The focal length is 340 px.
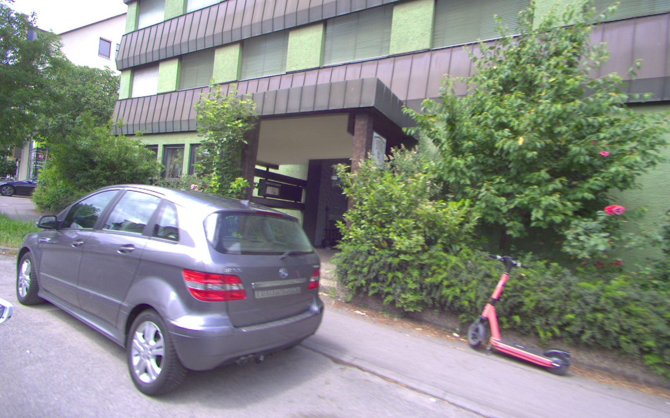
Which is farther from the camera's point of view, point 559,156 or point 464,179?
point 559,156

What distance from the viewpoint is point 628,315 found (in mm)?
4064

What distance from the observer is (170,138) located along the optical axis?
13.4m

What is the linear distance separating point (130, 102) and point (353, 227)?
13753 mm

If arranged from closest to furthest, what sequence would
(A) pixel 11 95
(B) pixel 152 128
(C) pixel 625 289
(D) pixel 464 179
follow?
1. (C) pixel 625 289
2. (D) pixel 464 179
3. (A) pixel 11 95
4. (B) pixel 152 128

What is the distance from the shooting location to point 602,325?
4.08 m

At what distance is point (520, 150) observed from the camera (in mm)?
5043

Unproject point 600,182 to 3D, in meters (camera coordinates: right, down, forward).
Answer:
(3.76, -0.50, 4.91)

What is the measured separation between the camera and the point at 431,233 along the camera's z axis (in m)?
5.43

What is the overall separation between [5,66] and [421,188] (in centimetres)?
1364

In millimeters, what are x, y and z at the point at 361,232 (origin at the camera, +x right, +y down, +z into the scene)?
(421, 226, 5813)

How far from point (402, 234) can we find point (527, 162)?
2.16 metres

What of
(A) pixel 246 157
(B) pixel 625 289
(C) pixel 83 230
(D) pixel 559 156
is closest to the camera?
(C) pixel 83 230

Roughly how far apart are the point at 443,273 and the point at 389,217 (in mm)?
1197

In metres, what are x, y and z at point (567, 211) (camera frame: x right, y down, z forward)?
(3.36, -0.10, 5.00)

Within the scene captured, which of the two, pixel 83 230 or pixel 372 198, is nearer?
pixel 83 230

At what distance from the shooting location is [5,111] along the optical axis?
9195 millimetres

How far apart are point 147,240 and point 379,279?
360 cm

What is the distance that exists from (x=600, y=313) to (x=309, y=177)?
7394 mm

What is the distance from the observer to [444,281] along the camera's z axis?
16.4 ft

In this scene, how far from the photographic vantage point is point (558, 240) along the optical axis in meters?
5.93

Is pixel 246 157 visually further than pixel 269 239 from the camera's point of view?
Yes

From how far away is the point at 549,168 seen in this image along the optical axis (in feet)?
18.5
